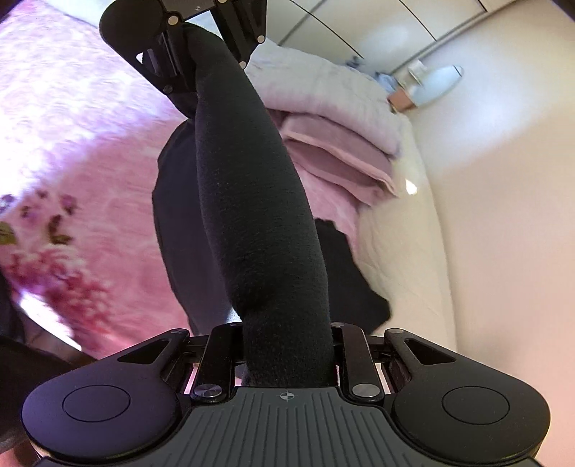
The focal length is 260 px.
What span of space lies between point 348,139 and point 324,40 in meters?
1.224

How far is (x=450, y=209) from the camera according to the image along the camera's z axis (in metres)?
0.883

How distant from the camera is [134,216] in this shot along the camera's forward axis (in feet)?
1.584

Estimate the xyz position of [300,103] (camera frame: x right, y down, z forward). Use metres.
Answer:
(0.057, -0.469, 0.792)

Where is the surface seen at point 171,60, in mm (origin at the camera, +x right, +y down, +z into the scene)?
(-76, -127, 139)

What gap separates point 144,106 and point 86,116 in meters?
0.178

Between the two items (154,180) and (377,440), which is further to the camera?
(154,180)

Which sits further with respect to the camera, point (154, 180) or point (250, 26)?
point (154, 180)

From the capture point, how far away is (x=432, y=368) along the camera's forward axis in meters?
0.060

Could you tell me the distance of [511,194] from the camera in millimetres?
690

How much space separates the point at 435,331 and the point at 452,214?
50.1 cm

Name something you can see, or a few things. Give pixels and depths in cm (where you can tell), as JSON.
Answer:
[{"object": "bed", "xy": [129, 215], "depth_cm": 47.6}, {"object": "garment", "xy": [252, 201]}, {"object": "cream padded headboard", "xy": [403, 259], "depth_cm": 77.2}]

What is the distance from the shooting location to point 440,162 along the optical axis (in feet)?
3.343

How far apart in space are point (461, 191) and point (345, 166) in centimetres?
48.3

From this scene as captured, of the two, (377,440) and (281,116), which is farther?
(281,116)

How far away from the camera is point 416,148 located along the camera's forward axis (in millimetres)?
1089

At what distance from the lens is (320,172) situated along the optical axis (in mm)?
922

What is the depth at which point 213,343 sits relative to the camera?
3.12 inches
